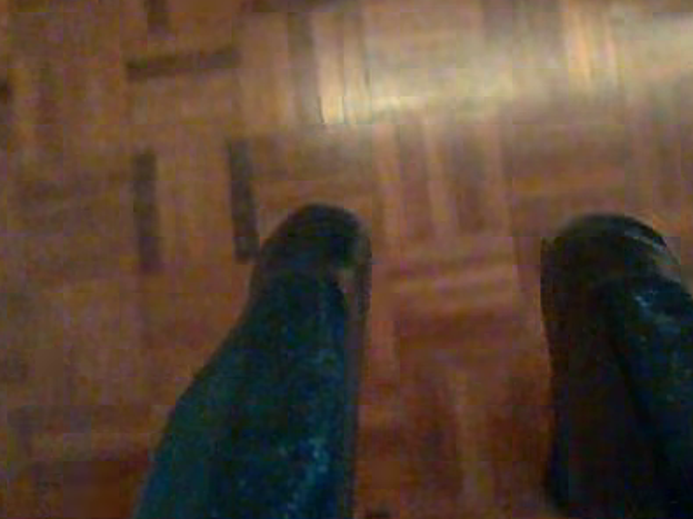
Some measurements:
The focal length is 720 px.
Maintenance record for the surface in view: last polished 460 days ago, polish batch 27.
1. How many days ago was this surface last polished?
It was last polished 460 days ago.
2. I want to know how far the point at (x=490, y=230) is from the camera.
about 0.665 m
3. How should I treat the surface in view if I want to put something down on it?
Lower the item gently and avoid dragging it, so the wood doesn't get scratched.
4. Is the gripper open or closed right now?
It looks open, with a clear gap between the two dark shapes.
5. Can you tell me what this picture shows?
It is a blurry view of two dark, blue-green finger-like shapes over a brown parquet floor, with a patch of light shining on it near the top.
